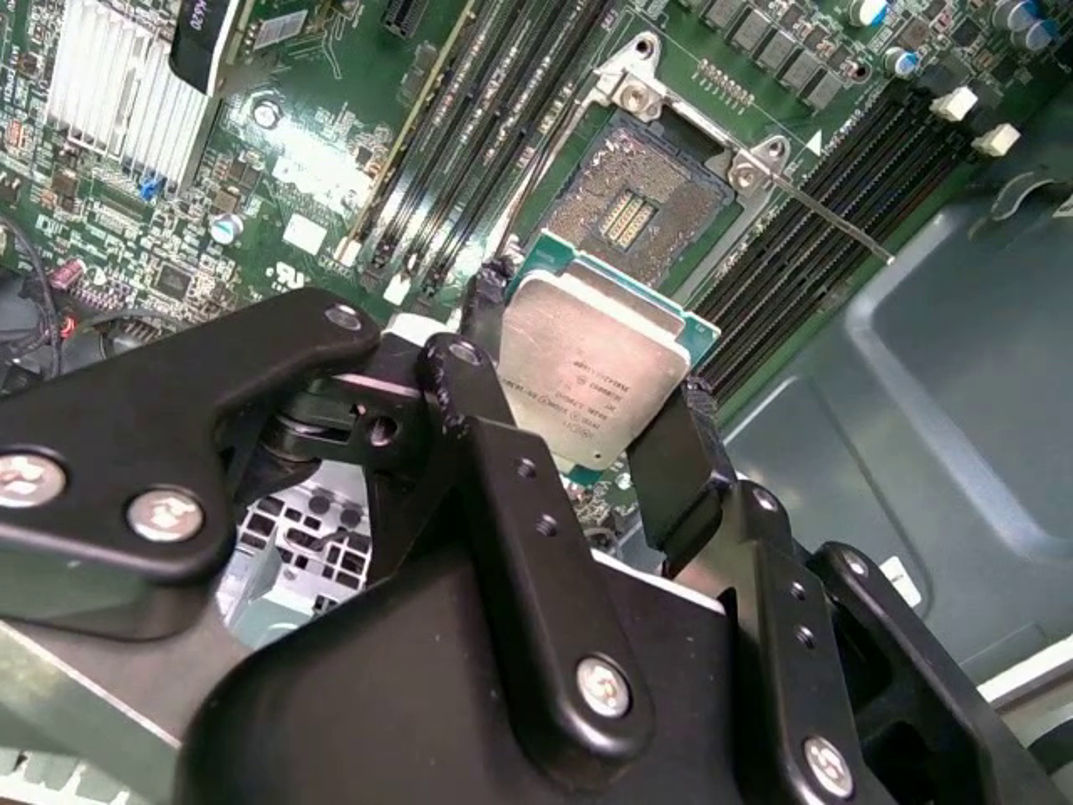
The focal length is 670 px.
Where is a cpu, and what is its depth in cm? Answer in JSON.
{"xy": [599, 358], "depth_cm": 14.4}
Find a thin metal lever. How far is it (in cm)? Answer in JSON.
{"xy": [834, 222], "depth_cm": 23.4}
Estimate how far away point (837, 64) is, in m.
0.207
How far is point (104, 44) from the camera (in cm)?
20.0
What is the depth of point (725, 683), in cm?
8.2
